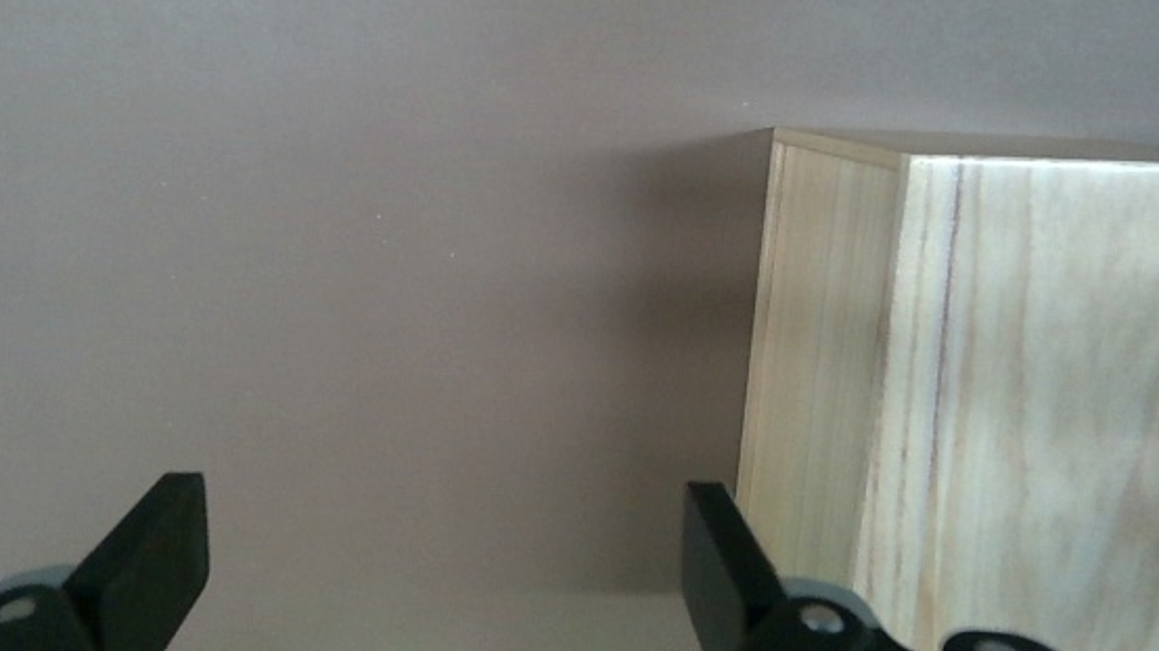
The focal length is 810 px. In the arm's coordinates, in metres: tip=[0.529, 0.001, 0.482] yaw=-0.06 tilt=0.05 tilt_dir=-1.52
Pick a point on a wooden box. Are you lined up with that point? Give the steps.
Wooden box: at (950, 405)
Going straight down, the gripper lands at: (480, 215)
Offset right in the picture ≈ 0.269 m
Offset up in the picture ≈ -0.085 m
Picture right, in the arm's axes = (cos(yaw), sin(yaw)) = (cos(-0.06), sin(-0.06)) = (0.998, -0.060)
Picture up, in the arm's axes = (-sin(yaw), cos(yaw)) = (0.060, 0.998)
Move = offset right × picture right + offset up × picture up = 0.269 × (0.998, -0.060) + (-0.085) × (0.060, 0.998) = (0.263, -0.101) m
New position = tip + move = (0.529, 0.001) + (0.263, -0.101) = (0.792, -0.100) m
Length of the move = √(0.263² + (-0.101)²) = 0.282 m
Lined up (within 0.02 m)? 0.282 ≥ 0.02, so no
